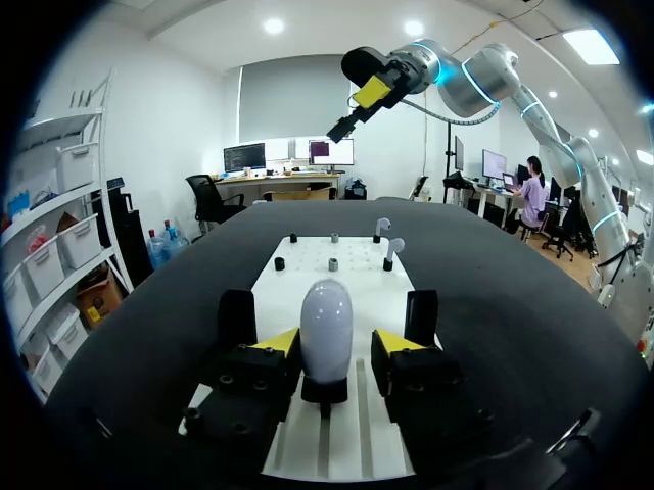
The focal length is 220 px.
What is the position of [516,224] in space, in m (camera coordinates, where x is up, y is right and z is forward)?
(0.304, 2.178, 1.931)

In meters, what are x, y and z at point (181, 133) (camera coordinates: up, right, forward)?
(1.290, -1.733, 1.663)

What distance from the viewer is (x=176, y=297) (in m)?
0.19

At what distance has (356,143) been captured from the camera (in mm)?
2550

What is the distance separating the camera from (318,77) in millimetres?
2150

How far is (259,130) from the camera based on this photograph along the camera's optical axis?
2.46m

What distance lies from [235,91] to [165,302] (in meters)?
3.33

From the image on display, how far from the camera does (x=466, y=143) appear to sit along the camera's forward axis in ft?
7.57

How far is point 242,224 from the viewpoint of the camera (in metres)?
0.43

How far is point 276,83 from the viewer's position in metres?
2.18

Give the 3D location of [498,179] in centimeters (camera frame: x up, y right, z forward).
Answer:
(90.9, 209.1, 211.3)

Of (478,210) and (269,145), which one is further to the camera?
(269,145)

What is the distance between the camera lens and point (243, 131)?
2.45 meters

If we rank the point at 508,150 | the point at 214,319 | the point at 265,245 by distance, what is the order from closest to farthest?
the point at 214,319 < the point at 265,245 < the point at 508,150

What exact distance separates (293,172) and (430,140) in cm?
190.5

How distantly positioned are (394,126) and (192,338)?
3.00 m

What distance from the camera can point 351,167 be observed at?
2677 millimetres

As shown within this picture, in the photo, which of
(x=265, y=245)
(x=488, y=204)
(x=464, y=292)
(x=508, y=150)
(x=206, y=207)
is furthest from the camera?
(x=508, y=150)

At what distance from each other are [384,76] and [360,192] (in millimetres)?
2365

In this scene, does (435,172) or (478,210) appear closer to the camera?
(478,210)

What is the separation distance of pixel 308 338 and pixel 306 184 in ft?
8.38

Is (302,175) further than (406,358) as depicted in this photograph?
Yes

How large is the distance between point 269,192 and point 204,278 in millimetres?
1143
